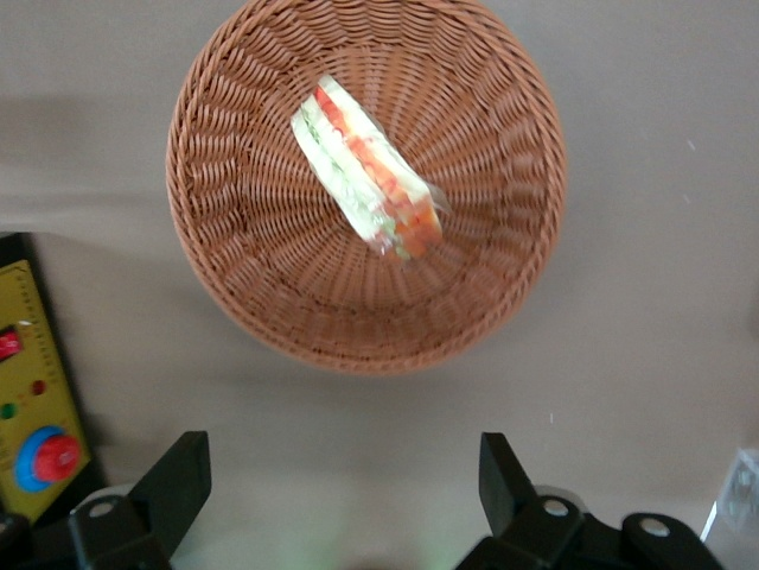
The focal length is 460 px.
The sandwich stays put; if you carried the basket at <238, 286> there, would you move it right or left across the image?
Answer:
right
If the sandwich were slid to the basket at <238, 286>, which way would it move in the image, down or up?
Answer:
down
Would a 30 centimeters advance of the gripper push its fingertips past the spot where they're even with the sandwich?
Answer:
Yes
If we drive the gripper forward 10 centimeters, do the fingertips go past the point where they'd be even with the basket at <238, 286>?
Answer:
No
